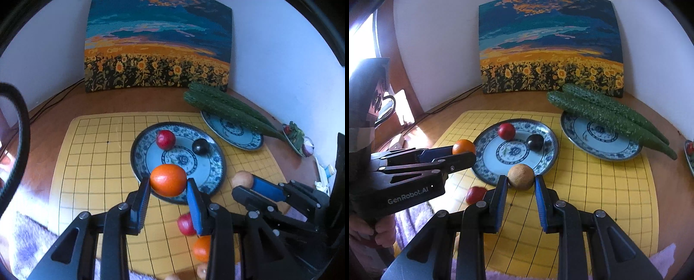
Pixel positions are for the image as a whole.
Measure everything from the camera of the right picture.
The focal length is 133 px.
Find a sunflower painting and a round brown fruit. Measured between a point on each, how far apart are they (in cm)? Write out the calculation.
Sunflower painting: at (549, 49), depth ≈ 32.5 cm
Round brown fruit: at (521, 176), depth ≈ 11.2 cm
Difference across the image ≈ 33.0 cm
Depth difference = 32.5 − 11.2 = 21.3 cm
Straight-line distance = √(difference across the image² + depth difference²) = √(33.0² + 21.3²) = 39.3 cm
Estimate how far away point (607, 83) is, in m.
0.325
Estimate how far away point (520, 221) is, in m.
0.143
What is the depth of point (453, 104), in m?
0.441
